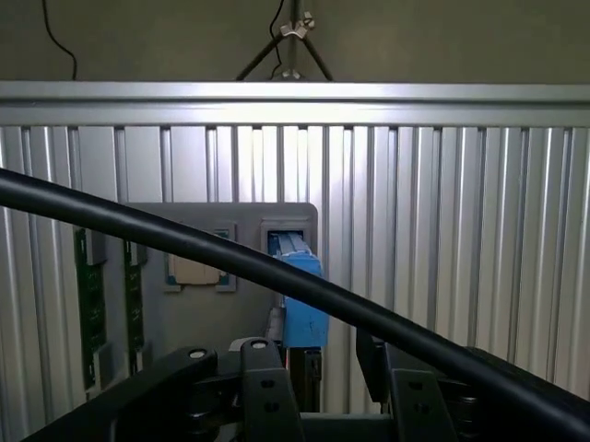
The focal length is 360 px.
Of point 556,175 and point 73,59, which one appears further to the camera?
point 73,59

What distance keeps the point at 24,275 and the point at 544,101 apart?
0.495 m

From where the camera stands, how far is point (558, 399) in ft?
0.262

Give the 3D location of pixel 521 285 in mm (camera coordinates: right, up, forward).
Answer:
(214, -58, 340)

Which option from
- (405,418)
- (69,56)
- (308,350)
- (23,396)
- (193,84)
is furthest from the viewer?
(69,56)

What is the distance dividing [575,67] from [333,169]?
131.4 cm

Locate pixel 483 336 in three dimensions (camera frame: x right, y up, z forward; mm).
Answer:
(179, -106, 341)

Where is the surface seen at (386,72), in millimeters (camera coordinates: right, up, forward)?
(292, 486, 1147)

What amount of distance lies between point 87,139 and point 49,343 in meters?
0.189

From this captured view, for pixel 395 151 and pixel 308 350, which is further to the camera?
pixel 395 151

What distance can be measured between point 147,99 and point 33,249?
0.550 feet

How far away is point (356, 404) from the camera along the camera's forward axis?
343mm

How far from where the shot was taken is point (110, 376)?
0.310 m

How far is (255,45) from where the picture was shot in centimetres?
110.3

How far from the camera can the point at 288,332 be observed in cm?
16.6

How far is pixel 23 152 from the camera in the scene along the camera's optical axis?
310 millimetres

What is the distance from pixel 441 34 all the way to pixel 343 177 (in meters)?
1.090

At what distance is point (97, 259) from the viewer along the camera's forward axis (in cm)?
29.8

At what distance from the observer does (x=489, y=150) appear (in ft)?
1.077

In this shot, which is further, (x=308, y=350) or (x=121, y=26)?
(x=121, y=26)

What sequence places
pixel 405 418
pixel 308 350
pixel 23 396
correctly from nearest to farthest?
pixel 405 418
pixel 308 350
pixel 23 396

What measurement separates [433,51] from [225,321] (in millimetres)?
1166

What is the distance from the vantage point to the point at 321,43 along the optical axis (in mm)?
1129
